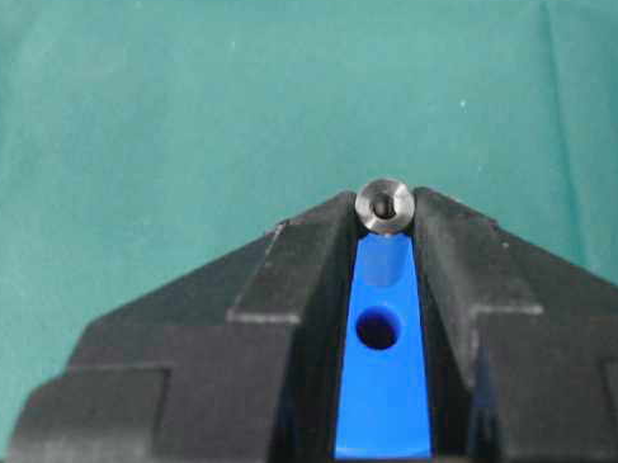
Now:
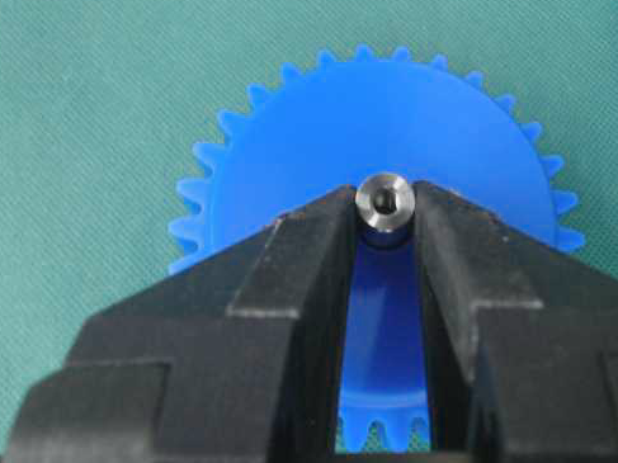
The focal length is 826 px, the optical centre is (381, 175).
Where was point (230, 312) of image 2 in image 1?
on the gripper
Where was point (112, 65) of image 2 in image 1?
[181, 213]
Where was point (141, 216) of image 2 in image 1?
hidden
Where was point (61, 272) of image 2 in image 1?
hidden
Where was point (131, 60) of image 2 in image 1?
[195, 209]
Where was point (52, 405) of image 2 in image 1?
on the gripper
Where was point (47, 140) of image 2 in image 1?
[132, 269]
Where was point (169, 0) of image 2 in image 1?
[224, 164]
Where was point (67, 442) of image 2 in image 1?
on the gripper
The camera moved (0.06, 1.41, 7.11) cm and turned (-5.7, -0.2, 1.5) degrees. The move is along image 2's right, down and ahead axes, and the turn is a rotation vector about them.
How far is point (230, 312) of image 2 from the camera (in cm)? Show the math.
Same point in image 1: it moves with the camera, so can't triangulate
Depth ≈ 9.0 cm
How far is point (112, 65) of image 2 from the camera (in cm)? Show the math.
Same point in image 1: (181, 213)
Lens distortion: small
Without the rotation = (181, 213) rotated by (5.7, 0.2, -1.5) degrees = (184, 136)
Disparity in x = 184 − 112 = 72 px
Pixels from centre = 184 − 381 = -197 px
Depth = (focal length × move right − pixels from centre × move ahead) ÷ disparity = (826 × 0.06 − (-197) × 7.11) ÷ 72 = (49.56 − (-1400.67)) ÷ 72 = 1450.23 ÷ 72 = 20.1 cm
